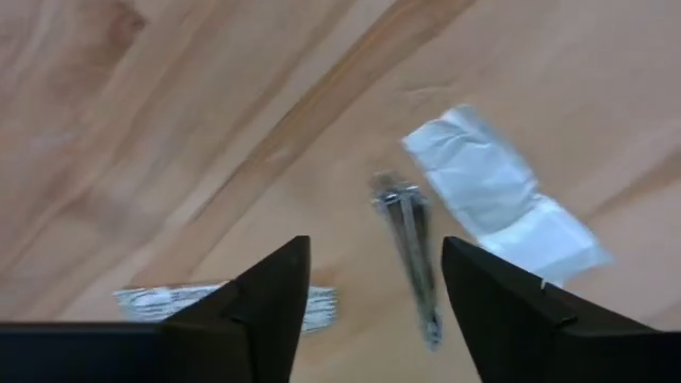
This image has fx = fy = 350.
Q: Range to the surface at (499, 168), in meters? Digits only.
A: 0.113
Q: The surface at (273, 211) is how far from the surface at (592, 216), in meters? Digits only.
A: 0.118
Q: From the camera, how far is the surface at (631, 17), in meters? Digits only.
A: 0.096
Q: From the camera, how far is the surface at (592, 216), in meters? Digits only.
A: 0.128
Q: What distance is the surface at (624, 54) from the camera at, in meters? Digits only.
A: 0.101
Q: camera to the surface at (652, 218) longer than camera to the surface at (640, 94)? Write 1 for yes and 0 for no.
A: 1
